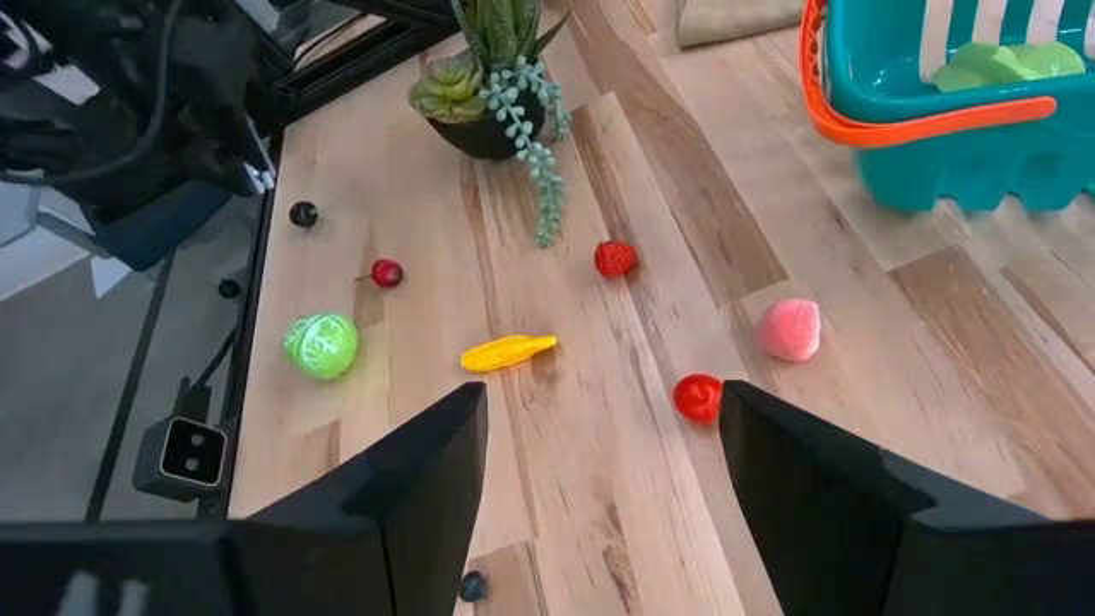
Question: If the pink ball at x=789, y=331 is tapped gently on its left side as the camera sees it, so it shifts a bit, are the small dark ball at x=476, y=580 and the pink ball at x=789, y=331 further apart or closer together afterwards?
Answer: Further apart

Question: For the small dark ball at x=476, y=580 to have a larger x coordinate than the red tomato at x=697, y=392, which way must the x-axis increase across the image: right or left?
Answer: Left

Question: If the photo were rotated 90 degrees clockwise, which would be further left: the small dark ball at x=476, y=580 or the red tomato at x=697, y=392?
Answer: The small dark ball

